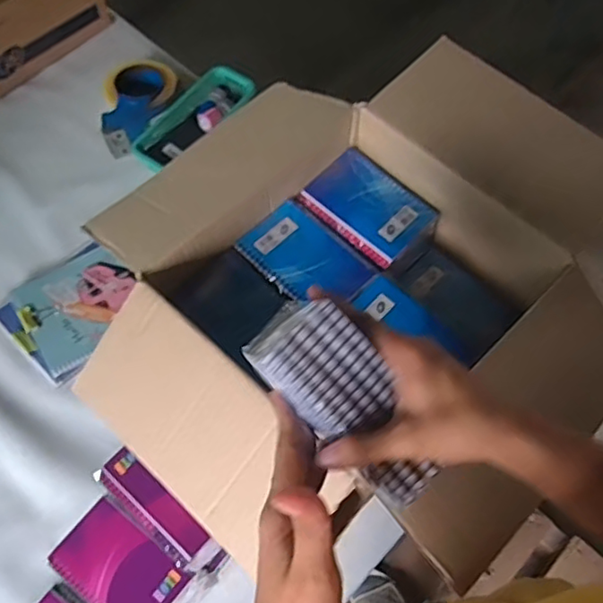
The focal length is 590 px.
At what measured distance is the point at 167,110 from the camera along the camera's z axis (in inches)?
40.78

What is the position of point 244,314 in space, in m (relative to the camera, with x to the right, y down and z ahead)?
(-0.059, 0.014, 0.614)

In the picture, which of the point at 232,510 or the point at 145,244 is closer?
the point at 232,510

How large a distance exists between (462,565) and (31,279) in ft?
2.386

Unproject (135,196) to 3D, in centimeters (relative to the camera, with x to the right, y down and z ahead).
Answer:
(-18.2, -11.5, 67.0)

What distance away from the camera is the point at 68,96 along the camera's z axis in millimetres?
1105

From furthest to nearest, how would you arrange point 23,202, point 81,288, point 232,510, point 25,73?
point 25,73 > point 23,202 > point 81,288 > point 232,510

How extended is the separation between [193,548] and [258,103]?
51.6 centimetres

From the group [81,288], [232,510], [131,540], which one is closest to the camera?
[232,510]

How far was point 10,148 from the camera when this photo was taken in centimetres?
104.9

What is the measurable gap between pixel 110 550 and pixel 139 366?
22.4cm

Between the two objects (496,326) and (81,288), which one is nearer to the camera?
(496,326)

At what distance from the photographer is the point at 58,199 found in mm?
1002

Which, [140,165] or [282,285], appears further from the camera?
[140,165]

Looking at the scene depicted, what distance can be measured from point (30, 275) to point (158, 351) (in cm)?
46.8

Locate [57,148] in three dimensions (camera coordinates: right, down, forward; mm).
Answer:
(-416, -261, 1049)

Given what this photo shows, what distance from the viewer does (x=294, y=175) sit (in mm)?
687

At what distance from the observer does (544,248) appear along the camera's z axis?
590mm

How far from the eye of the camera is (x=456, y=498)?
488 millimetres

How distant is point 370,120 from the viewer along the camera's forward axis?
66.2cm

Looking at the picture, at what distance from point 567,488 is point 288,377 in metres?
0.176

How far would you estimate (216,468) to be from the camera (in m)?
0.523

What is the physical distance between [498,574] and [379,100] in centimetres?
118.9
